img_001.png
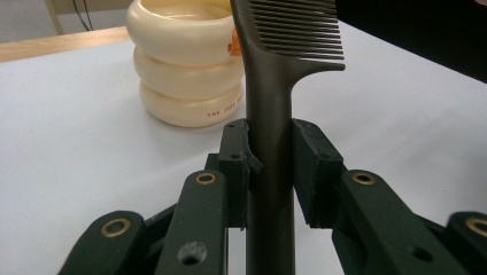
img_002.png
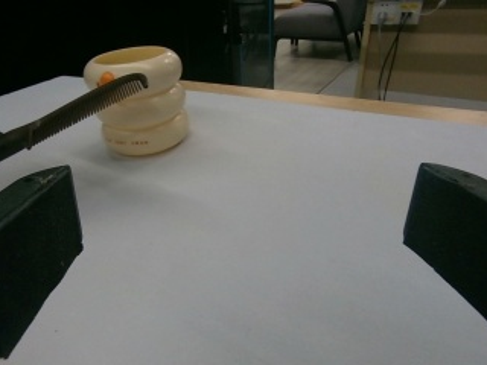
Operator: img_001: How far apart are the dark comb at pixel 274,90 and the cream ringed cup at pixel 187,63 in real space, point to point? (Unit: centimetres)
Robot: 12.2 centimetres
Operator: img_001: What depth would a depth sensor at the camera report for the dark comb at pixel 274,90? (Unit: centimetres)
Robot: 8.8 centimetres
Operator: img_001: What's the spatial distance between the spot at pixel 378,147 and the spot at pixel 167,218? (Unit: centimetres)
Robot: 24.3 centimetres
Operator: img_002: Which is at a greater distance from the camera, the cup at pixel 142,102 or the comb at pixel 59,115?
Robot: the cup
